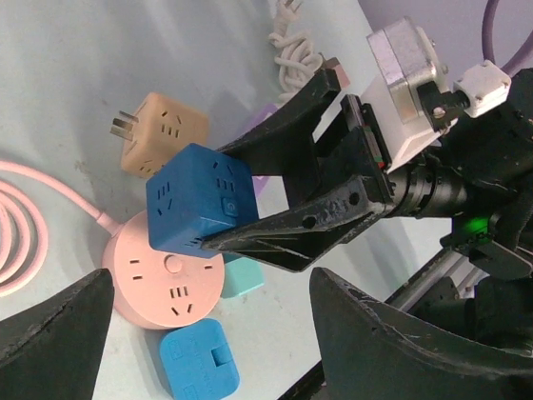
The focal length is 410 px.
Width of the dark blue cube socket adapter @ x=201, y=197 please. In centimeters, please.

Approximately 8.0 cm.

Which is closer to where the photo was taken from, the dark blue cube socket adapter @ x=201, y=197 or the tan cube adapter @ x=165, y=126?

That's the dark blue cube socket adapter.

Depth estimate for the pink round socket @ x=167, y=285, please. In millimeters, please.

Its depth is about 330 mm.

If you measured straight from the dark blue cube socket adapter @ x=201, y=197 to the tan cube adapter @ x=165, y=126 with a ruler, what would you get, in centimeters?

My estimate is 9.9 cm.

